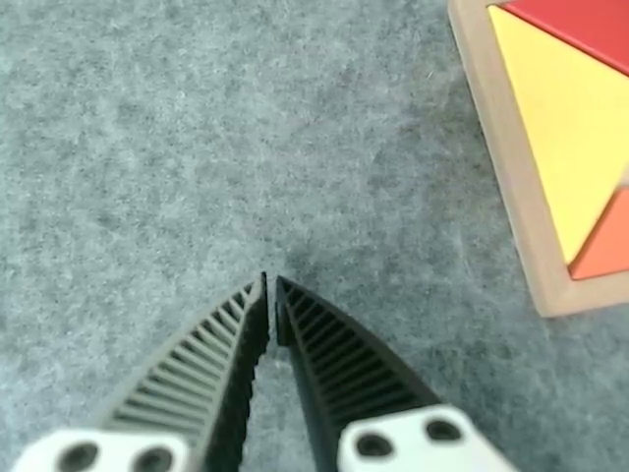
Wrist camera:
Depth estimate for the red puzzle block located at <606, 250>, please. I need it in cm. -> About 14.4 centimeters.
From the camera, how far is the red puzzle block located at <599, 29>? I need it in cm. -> Maybe 15.6 centimeters.
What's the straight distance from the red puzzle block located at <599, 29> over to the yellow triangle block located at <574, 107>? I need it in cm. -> Close to 3.2 centimeters.
